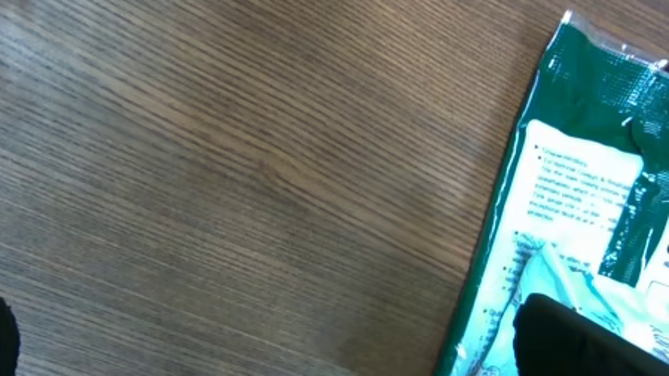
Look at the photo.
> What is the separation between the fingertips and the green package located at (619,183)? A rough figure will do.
18 centimetres
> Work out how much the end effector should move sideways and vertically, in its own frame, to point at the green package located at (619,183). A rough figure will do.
right by 15 centimetres / down by 3 centimetres
